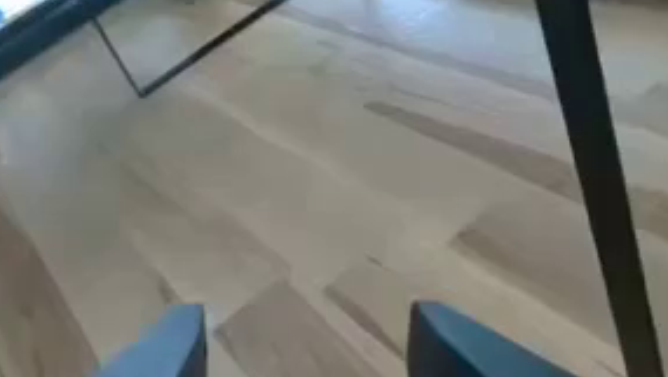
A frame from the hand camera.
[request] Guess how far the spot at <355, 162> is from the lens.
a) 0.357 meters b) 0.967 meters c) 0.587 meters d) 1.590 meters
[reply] a
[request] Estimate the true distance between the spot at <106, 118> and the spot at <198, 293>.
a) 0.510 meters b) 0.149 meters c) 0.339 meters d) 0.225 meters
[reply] d
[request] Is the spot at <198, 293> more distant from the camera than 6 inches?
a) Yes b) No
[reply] a
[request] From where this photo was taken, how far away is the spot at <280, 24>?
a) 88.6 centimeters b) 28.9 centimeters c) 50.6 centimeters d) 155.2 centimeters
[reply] c
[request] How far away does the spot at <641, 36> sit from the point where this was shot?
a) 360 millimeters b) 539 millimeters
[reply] a
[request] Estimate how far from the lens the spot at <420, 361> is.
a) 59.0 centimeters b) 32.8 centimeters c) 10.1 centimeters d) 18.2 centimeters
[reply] c
